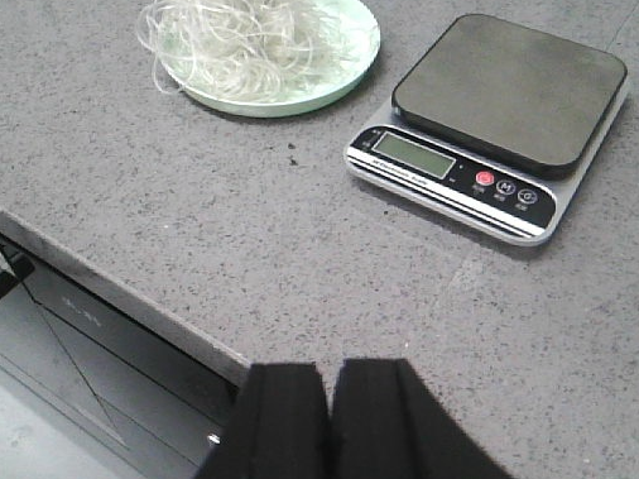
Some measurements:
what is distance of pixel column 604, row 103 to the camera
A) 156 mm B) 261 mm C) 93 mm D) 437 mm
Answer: D
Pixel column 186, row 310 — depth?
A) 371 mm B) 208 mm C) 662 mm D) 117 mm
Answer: A
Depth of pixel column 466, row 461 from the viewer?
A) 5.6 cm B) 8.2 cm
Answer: B
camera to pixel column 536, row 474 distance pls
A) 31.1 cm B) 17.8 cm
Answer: A
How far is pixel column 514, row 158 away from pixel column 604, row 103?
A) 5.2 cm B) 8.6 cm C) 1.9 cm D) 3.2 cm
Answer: B
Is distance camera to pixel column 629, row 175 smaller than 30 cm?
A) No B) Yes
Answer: A
